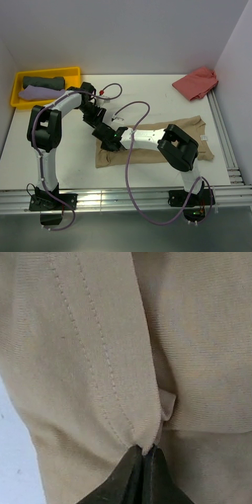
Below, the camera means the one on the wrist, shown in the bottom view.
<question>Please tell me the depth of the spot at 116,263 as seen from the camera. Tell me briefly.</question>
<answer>Approximately 12.7cm.</answer>
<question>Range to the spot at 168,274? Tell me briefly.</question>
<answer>About 12.9cm from the camera.</answer>
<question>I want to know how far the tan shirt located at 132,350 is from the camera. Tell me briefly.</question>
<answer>Roughly 13.3cm from the viewpoint.</answer>
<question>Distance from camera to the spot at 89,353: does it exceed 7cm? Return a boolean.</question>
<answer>True</answer>
